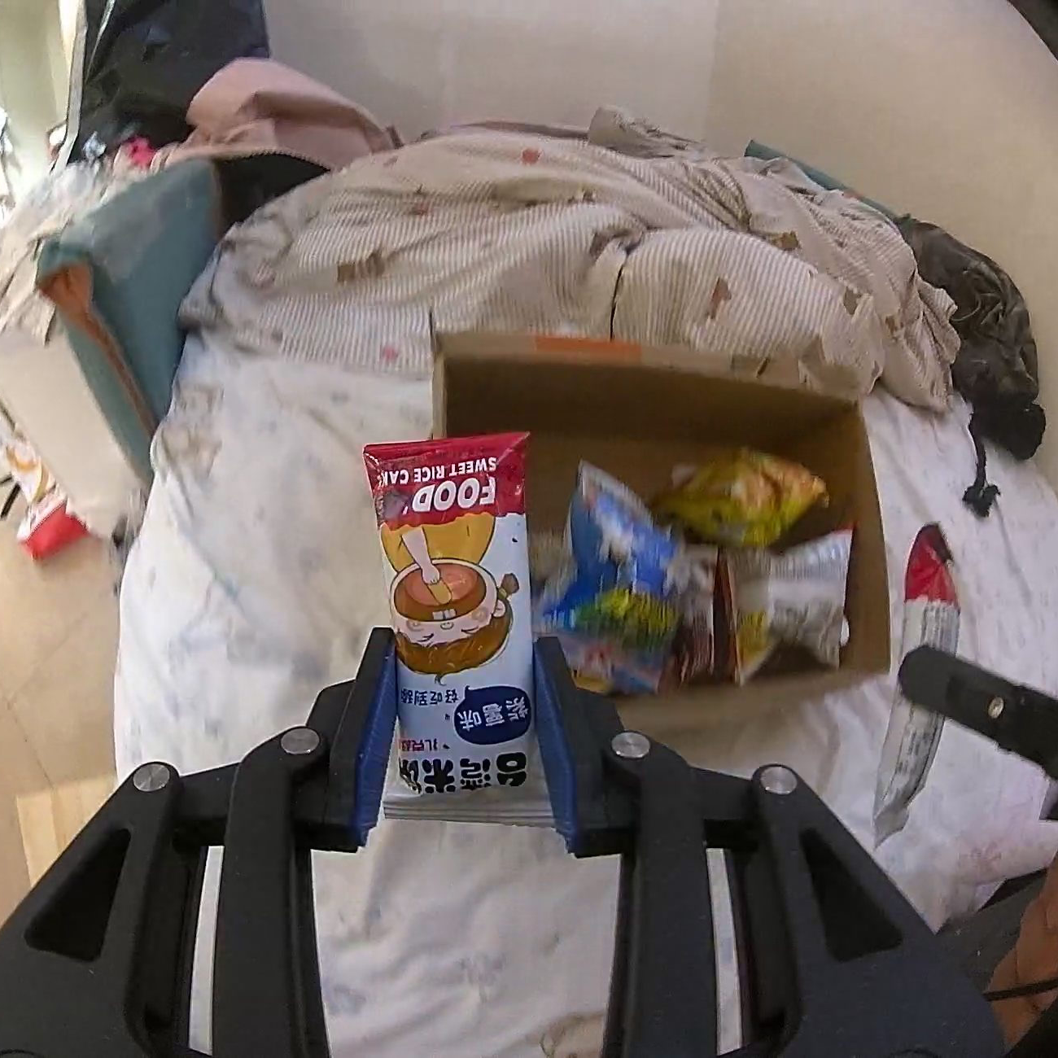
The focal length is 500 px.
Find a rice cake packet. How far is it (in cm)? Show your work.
Pixel: (456, 627)
Edge pixels: (395, 639), (532, 630)
Size in the image = √((532 − 395)² + (639 − 630)²) = 137 px
Actual size ≈ 3.2 cm
Distance from the camera = focal length × actual size ÷ size in the image = 500 × 3.2 ÷ 137 = 11.7 cm
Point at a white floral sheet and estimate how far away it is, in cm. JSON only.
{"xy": [265, 570], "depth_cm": 34.2}
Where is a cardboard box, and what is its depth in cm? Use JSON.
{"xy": [867, 505], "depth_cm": 24.7}
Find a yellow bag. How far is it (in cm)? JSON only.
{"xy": [737, 497], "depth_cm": 25.9}
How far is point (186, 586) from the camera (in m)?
0.33
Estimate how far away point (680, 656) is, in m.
0.28
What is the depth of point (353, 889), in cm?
21.5
